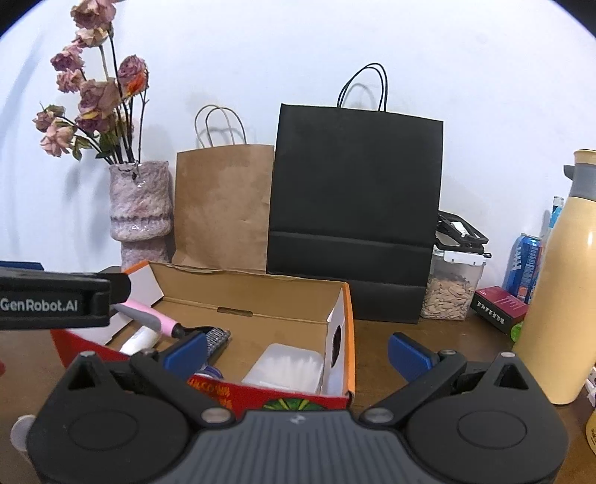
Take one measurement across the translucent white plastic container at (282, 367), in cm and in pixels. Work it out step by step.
Real span ≈ 6.5 cm
Edge pixels: (255, 363), (322, 373)
Span in pixels = sqrt((322 - 255)^2 + (373 - 363)^2) = 68 px
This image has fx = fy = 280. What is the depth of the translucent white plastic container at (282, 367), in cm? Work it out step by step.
Depth = focal length * real span / span in pixels = 280 * 6.5 / 68 = 26.8 cm
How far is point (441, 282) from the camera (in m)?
0.411
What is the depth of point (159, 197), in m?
0.458
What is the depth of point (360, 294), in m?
0.420
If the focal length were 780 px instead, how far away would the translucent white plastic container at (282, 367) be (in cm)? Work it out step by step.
Depth = focal length * real span / span in pixels = 780 * 6.5 / 68 = 74.6 cm
